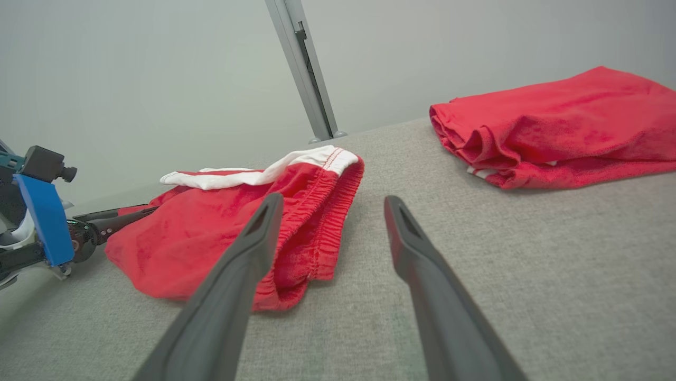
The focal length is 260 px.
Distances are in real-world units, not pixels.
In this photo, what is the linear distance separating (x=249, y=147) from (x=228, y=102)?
0.13 meters

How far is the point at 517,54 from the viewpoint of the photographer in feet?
1.75

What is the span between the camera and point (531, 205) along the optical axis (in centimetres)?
18.0

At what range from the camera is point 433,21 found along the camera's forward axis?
510 mm

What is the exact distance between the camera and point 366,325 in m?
0.14

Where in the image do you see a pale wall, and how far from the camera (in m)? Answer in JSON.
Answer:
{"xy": [159, 80], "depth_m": 0.609}

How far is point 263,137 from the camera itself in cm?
68.4

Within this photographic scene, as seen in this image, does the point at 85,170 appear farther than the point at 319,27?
Yes

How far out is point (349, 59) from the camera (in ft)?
1.85

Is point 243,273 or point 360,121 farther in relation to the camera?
point 360,121

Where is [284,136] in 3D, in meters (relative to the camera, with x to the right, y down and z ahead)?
(-0.135, -0.132, 0.679)

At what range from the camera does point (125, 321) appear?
0.631 feet

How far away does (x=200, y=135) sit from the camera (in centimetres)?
69.2

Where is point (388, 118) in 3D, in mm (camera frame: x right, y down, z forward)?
(130, -169, 637)

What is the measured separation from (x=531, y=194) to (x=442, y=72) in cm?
46.8

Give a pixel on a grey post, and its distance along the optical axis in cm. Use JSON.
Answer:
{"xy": [306, 68], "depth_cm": 58.7}

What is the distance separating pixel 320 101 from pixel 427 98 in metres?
0.25

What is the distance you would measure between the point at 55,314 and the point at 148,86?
0.58 metres

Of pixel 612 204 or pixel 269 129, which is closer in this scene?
pixel 612 204
